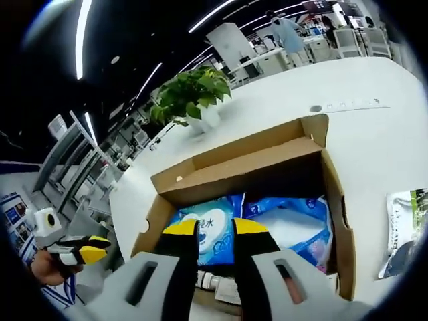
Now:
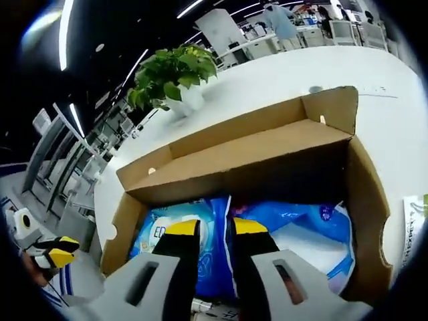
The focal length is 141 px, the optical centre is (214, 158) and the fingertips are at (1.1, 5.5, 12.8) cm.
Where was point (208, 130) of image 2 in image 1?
[227, 146]
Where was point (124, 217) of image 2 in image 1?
[156, 214]
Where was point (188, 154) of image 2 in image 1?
[209, 165]
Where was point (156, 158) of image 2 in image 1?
[182, 169]
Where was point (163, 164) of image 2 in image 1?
[188, 173]
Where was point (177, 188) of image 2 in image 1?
[201, 190]
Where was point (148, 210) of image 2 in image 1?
[176, 210]
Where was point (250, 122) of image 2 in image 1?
[259, 139]
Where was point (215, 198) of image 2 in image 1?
[234, 195]
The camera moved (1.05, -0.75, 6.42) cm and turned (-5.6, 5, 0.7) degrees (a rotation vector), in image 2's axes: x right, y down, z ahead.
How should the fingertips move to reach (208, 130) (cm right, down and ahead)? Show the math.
In image 1: (227, 146)
Lens distortion: small
Without the rotation = (227, 146) rotated by (5.6, -5, -0.7) degrees = (215, 132)
Shift in x = 215 - 208 = 7 px, too small to triangulate
Depth ≈ 26.4 cm
Right of the camera = (x - centre x) × depth / focal length = (208 - 214) × 26.4 / 141 = -1.1 cm
Down from the camera = (y - centre y) × depth / focal length = (130 - 158) × 26.4 / 141 = -5.2 cm
From the fingertips = (right, down, depth) - fingertips = (-1.1, -5.2, 26.4) - (1.1, 5.5, 12.8) = (-2.2, -10.7, 13.6) cm
Is that point where the fingertips would close? no
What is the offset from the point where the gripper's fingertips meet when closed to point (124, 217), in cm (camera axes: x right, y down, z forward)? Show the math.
In image 1: (156, 214)
Lens distortion: too large to triangulate
Depth ≈ 17.5 cm
Right of the camera ≈ -14.2 cm
Down from the camera ≈ 9.3 cm
From the fingertips = (right, down, depth) - fingertips = (-14.2, 9.3, 17.5) - (1.1, 5.5, 12.8) = (-15.3, 3.8, 4.7) cm
Is that point where the fingertips would close? no
